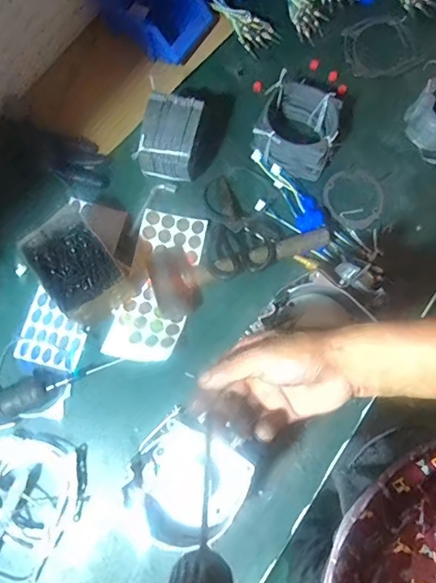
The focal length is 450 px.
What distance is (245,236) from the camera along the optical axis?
70.7 centimetres

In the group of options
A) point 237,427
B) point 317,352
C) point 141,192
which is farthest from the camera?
point 141,192

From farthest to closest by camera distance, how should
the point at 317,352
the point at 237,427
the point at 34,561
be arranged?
the point at 34,561
the point at 237,427
the point at 317,352

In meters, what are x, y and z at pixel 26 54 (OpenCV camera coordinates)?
(-0.311, -0.385, 0.736)

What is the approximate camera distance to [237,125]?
0.784 metres

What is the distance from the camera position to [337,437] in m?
0.664

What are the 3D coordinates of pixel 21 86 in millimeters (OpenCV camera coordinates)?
(-326, -339, 753)

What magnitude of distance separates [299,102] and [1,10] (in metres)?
0.475

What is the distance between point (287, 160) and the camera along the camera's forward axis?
731mm

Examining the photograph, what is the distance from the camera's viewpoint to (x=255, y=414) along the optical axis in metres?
0.436

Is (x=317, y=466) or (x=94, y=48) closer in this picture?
(x=317, y=466)

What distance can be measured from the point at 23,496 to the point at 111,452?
0.130m

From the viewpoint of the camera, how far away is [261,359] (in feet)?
1.230

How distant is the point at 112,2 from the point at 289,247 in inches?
20.50

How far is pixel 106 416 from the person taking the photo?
669 mm

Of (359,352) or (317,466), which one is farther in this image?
(317,466)

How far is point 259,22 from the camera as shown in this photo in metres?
0.791

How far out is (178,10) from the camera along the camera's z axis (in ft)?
2.565

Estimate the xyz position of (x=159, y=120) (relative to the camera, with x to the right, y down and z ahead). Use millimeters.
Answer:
(-85, -249, 659)

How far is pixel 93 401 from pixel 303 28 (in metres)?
0.726

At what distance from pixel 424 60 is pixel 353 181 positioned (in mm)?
291

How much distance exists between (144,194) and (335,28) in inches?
18.21

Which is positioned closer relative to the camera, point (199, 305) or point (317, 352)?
point (317, 352)
